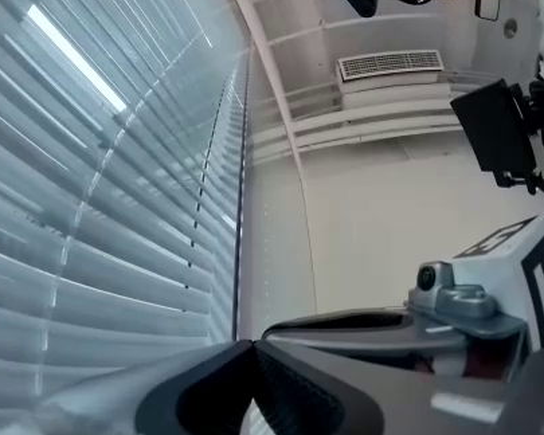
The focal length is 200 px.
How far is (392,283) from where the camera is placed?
140.1 cm

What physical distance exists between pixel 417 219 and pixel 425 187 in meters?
0.367

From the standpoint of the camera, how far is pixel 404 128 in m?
1.702

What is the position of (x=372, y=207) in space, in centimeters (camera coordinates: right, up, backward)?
(89.0, 9.6, -173.0)

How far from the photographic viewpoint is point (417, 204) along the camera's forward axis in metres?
1.635

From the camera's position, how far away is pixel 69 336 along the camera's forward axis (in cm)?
6.9

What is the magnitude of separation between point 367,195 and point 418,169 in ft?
2.054

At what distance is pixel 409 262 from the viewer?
56.73 inches

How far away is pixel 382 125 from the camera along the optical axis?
172.9 cm

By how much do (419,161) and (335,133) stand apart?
914 millimetres

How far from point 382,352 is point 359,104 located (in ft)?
6.973

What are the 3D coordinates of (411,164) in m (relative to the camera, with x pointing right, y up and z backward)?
(1.392, 0.539, -1.832)

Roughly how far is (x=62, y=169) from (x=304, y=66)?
2.393 meters

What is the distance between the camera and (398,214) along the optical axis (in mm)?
1645

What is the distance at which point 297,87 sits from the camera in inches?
81.17

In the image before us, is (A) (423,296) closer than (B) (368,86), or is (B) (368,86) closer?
(A) (423,296)

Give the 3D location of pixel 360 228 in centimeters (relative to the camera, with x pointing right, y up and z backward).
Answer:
(75.0, -9.0, -166.8)

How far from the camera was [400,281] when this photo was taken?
4.568 feet
